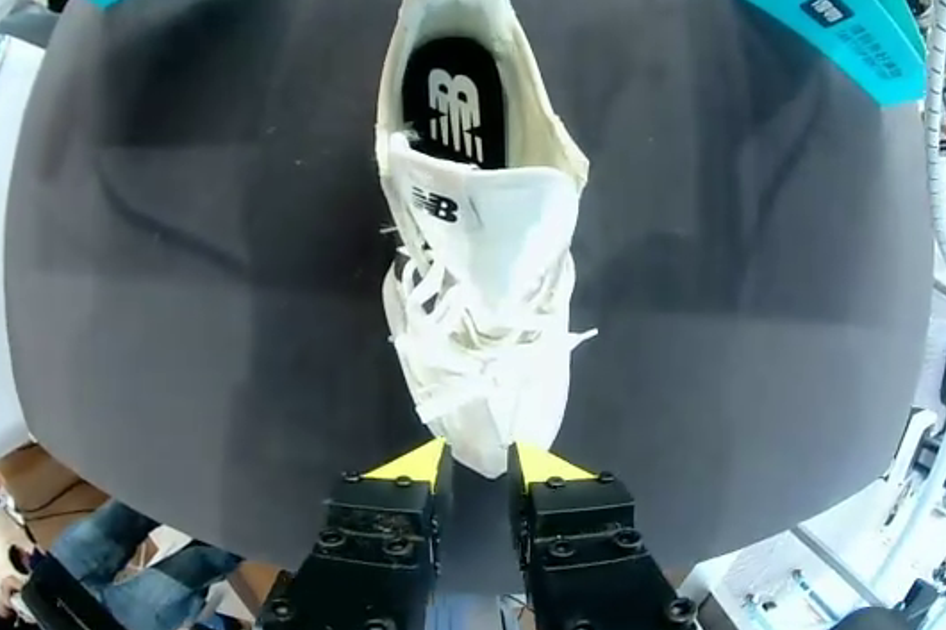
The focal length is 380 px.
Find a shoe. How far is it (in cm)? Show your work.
Pixel: (464, 336)
Endpoints: (395, 223), (577, 215)
Apparent span = √((577 - 395)² + (223 - 215)²) = 182 px
Actual span ≈ 7.2 cm
Distance = focal length · actual span / apparent span = 380 · 7.2 / 182 = 15.0 cm
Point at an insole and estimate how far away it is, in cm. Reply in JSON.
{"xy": [452, 82], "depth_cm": 18.7}
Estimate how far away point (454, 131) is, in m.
0.198
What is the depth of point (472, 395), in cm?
17.1
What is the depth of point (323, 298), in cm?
24.6
